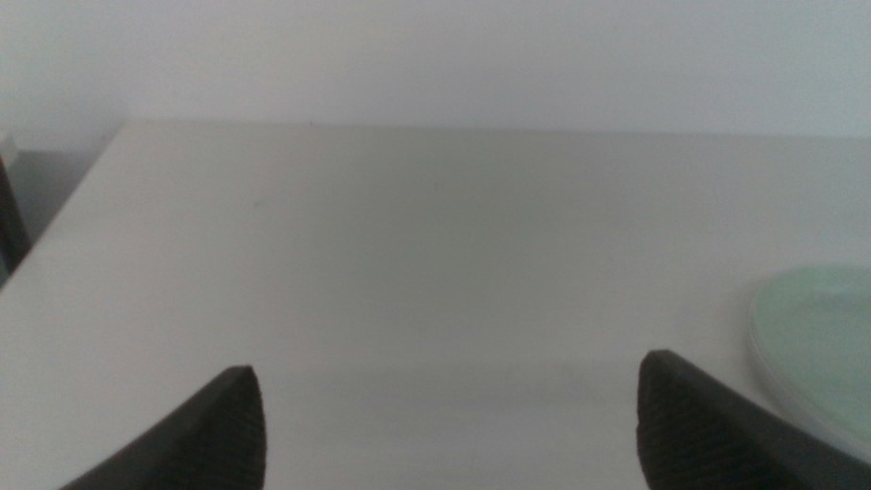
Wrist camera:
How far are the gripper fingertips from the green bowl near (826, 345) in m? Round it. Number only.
0.36
